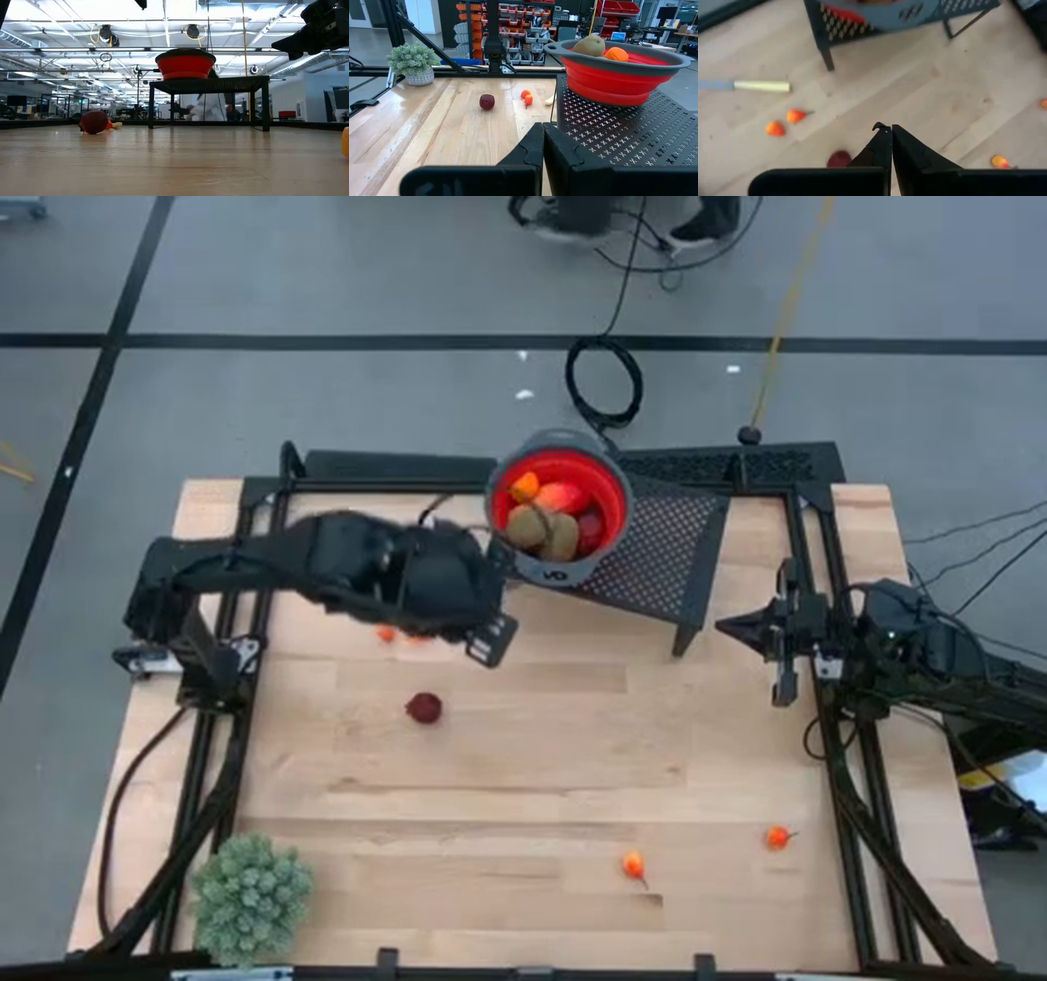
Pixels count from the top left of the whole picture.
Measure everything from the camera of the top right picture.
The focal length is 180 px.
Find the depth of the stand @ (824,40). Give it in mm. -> Roughly 254 millimeters
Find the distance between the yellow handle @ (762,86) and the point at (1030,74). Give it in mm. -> Roughly 638 millimeters
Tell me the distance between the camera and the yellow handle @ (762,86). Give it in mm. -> Roughly 361 millimeters
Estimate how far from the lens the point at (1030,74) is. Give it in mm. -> Roughly 447 millimeters
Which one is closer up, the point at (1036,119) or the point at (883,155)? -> The point at (883,155)
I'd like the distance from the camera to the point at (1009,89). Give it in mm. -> Roughly 436 millimeters
